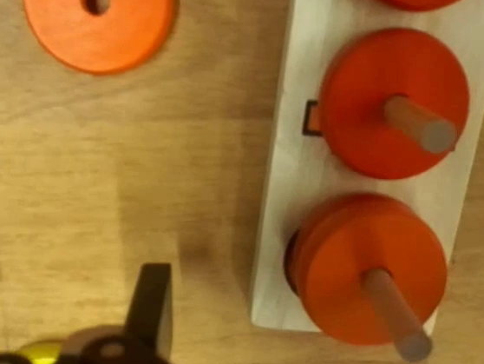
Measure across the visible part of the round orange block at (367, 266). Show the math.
Real size: about 3.7 cm
Edge pixels: (303, 305), (431, 229)
Size in the image = sqrt((431 - 303)^2 + (305 - 229)^2) = 149 px
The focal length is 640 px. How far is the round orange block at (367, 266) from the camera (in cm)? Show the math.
Distance from the camera = focal length * real size / size in the image = 640 * 3.7 / 149 = 15.9 cm
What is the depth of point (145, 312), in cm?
13.1
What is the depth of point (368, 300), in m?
0.160
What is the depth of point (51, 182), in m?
0.184
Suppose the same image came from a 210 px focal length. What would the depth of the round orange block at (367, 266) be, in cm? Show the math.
Distance from the camera = focal length * real size / size in the image = 210 * 3.7 / 149 = 5.2 cm
